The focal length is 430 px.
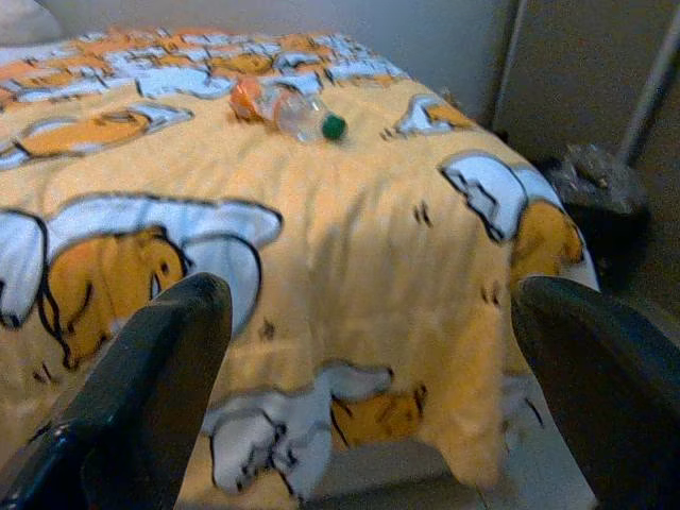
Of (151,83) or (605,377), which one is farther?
(151,83)

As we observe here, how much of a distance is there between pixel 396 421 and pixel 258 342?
0.250 metres

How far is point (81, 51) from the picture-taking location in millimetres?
1097

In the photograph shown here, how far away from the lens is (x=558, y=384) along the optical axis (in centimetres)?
8.7

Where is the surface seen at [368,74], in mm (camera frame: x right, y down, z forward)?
(56, -340, 837)

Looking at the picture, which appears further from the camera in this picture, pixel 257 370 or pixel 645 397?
pixel 257 370

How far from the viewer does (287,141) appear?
0.546 m

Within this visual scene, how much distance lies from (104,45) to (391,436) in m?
1.234

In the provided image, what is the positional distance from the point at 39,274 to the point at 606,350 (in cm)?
48.0

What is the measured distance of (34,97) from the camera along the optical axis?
2.365ft

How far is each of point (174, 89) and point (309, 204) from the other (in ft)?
1.390

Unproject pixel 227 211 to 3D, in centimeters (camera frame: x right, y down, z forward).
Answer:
(-11.6, -4.1, 45.4)

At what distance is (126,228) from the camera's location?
436 mm

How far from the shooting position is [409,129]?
59.2cm

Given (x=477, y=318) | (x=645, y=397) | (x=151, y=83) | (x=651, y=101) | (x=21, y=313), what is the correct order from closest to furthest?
(x=645, y=397), (x=21, y=313), (x=477, y=318), (x=151, y=83), (x=651, y=101)

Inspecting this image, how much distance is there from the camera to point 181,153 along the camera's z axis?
521 mm

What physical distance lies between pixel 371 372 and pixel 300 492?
168mm

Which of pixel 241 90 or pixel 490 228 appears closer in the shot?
pixel 490 228

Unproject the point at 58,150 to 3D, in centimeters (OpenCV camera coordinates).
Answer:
(-33.2, -12.0, 51.3)

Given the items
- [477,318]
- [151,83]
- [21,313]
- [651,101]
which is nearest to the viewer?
[21,313]

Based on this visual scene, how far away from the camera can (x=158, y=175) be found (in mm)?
480

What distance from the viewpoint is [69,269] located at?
1.381 feet

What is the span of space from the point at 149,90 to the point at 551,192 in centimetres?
64.6
